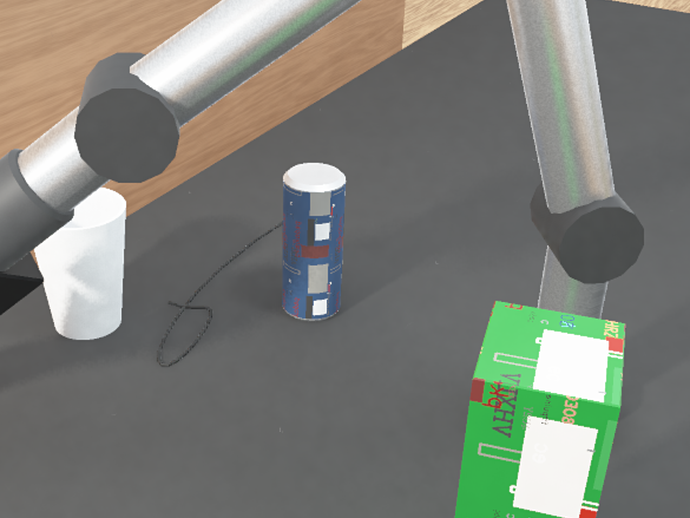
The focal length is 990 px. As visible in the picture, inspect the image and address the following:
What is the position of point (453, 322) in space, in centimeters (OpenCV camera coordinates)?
(9.8, 5.7, 88.6)

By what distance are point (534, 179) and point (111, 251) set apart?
1.807 feet

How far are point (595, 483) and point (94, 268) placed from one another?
464 millimetres

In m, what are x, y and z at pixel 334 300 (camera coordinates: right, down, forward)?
(-0.009, 0.037, 0.875)

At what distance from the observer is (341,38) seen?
74.03 inches

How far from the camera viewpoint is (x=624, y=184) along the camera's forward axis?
1158 mm

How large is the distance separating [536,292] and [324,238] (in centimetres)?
22.9

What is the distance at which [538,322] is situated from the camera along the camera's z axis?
0.528 m

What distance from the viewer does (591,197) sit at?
25.95 inches

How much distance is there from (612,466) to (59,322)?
0.465m

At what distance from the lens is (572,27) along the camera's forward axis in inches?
23.57

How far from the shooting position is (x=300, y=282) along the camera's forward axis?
856mm

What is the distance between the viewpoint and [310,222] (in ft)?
2.706

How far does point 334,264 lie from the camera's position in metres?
0.855

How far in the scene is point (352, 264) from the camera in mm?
969

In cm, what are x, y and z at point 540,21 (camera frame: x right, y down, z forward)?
(11.8, -14.3, 59.5)

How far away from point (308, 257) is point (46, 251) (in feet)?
0.702
